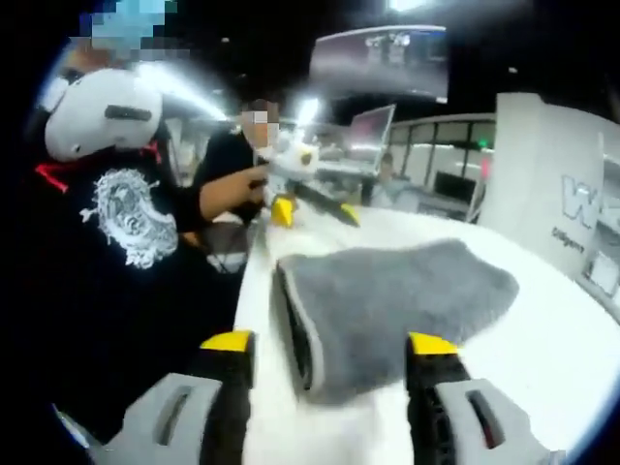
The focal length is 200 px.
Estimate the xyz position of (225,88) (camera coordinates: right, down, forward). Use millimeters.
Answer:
(-1980, -3096, 2948)

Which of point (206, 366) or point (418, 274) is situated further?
point (418, 274)

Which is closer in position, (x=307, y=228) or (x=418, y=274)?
(x=418, y=274)

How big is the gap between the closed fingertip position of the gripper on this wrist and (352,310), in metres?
0.04

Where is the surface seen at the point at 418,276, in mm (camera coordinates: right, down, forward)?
(116, 43, 227)

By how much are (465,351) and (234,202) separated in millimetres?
436

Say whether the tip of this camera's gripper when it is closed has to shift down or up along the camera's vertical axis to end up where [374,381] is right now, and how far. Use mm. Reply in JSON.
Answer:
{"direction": "down", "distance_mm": 42}

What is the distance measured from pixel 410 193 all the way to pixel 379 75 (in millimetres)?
1844

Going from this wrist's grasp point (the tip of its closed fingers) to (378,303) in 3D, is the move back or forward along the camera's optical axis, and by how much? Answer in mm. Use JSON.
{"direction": "forward", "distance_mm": 49}

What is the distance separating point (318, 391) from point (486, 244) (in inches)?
29.30

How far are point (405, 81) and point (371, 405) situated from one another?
806 millimetres

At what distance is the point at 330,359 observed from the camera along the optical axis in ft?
0.39

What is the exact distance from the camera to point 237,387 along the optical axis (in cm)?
6.5

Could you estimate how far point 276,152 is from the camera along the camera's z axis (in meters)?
0.33

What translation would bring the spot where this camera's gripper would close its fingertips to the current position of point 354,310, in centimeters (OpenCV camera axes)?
(1.5, 0.3, 3.7)

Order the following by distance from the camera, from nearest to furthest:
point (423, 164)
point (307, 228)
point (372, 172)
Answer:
point (307, 228) < point (372, 172) < point (423, 164)

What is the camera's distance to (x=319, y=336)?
0.441 ft

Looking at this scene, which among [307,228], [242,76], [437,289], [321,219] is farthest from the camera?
[242,76]

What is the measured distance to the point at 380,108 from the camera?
0.61 metres

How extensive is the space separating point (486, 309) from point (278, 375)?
246 millimetres

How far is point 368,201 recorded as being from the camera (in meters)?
0.88

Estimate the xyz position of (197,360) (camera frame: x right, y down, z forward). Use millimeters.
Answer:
(-62, 59, 75)

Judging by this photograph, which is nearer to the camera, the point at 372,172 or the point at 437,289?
the point at 437,289

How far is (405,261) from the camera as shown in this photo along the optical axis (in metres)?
0.26

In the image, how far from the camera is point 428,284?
0.22m

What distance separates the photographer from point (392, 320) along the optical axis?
0.16 metres

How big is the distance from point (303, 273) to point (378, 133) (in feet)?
2.00
